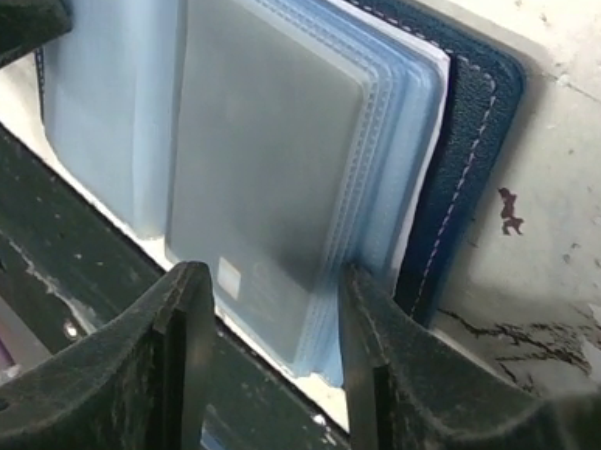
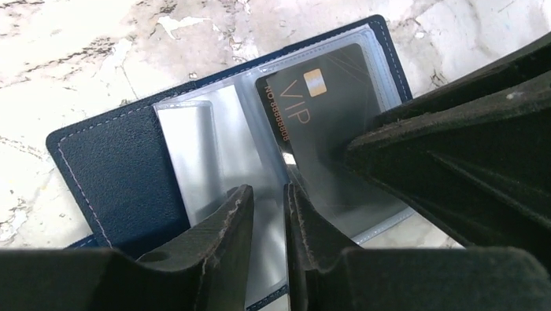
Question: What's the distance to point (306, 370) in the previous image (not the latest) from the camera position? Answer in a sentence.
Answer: The picture puts point (306, 370) in the previous image (not the latest) at a depth of 6.9 inches.

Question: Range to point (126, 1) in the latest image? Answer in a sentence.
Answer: In camera coordinates, point (126, 1) in the latest image has a depth of 5.3 inches.

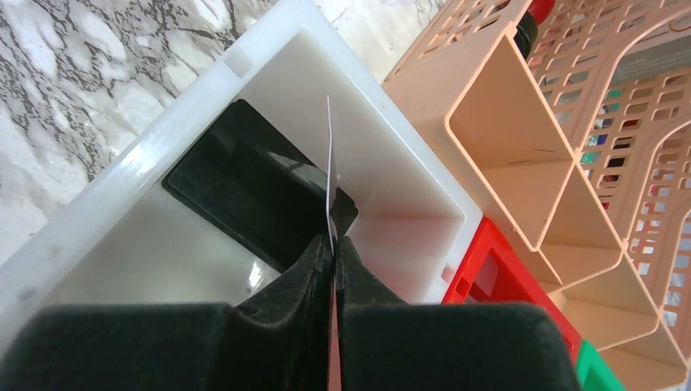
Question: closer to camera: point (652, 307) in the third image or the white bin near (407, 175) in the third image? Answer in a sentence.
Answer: When point (652, 307) in the third image and the white bin near (407, 175) in the third image are compared by distance to the camera, the closer is the white bin near (407, 175) in the third image.

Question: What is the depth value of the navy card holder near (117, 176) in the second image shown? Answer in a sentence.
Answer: The navy card holder near (117, 176) in the second image shown has a depth from the camera of 5.4 inches.

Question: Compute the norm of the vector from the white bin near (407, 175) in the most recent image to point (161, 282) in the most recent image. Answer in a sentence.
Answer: From the white bin near (407, 175) in the most recent image to point (161, 282) in the most recent image it is 4.7 inches.

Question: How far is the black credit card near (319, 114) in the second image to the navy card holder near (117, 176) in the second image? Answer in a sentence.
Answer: The distance of the black credit card near (319, 114) in the second image from the navy card holder near (117, 176) in the second image is about 3.6 inches.

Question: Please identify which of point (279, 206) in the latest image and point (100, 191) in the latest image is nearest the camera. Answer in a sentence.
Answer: Comparing point (279, 206) in the latest image and point (100, 191) in the latest image, the smaller distance from the camera belongs to point (100, 191) in the latest image.

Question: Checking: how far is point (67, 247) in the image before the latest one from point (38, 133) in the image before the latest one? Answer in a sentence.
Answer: Measured in 3D, the distance from point (67, 247) in the image before the latest one to point (38, 133) in the image before the latest one is 1.8 inches.

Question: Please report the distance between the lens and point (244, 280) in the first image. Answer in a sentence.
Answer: From where the picture was taken, point (244, 280) in the first image is about 6.8 inches away.

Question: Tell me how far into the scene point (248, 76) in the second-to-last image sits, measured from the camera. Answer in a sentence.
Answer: Point (248, 76) in the second-to-last image lies at roughly 6.0 inches from the camera.

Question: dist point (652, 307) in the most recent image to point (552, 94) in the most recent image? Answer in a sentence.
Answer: Point (652, 307) in the most recent image and point (552, 94) in the most recent image sit about 6.4 inches from each other.

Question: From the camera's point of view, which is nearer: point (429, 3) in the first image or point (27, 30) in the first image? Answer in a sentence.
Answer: Between point (429, 3) in the first image and point (27, 30) in the first image, the one that comes first in depth is point (429, 3) in the first image.

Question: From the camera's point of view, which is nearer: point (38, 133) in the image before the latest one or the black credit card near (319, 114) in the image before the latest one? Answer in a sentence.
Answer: From the camera's viewpoint, the closer of point (38, 133) in the image before the latest one and the black credit card near (319, 114) in the image before the latest one is point (38, 133) in the image before the latest one.

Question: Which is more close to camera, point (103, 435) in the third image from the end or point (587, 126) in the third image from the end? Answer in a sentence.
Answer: Comparing how far point (103, 435) in the third image from the end and point (587, 126) in the third image from the end are from the camera, the nearer is point (103, 435) in the third image from the end.

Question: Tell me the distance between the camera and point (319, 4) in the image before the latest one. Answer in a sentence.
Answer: Point (319, 4) in the image before the latest one is at a depth of 6.5 inches.

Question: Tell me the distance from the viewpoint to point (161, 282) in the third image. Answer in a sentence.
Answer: Along the camera's viewing axis, point (161, 282) in the third image is 6.2 inches out.

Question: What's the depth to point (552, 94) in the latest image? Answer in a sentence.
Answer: The z-distance from the camera to point (552, 94) in the latest image is 9.5 inches.

